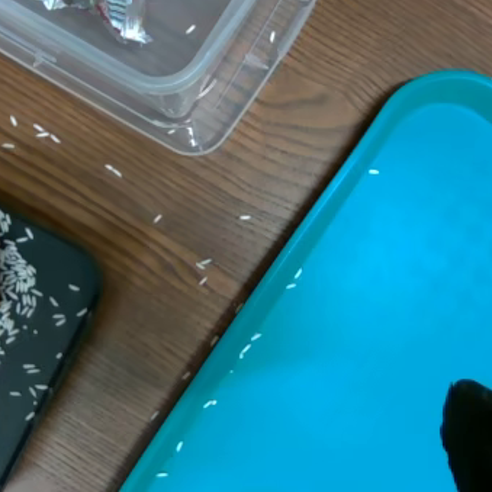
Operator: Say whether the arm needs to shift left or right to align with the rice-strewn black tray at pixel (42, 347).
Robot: left
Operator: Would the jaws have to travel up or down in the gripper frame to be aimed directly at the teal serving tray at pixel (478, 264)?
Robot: down
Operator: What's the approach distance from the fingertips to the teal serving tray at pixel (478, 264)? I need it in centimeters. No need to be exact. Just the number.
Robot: 17
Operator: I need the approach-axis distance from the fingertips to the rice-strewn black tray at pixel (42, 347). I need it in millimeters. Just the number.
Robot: 143
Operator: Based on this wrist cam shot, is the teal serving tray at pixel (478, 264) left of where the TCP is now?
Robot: No.
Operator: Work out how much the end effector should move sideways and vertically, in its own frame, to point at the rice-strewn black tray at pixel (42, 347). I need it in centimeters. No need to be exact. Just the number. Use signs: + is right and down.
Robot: (-10, 11)
